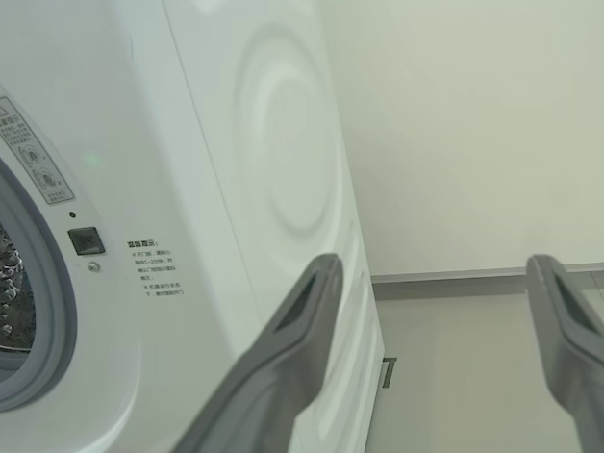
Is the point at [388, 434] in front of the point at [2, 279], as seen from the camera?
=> No.
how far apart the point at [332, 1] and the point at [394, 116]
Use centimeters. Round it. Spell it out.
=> Twenty-four centimetres.
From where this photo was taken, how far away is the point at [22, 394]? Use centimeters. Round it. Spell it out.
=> Fifty-one centimetres.
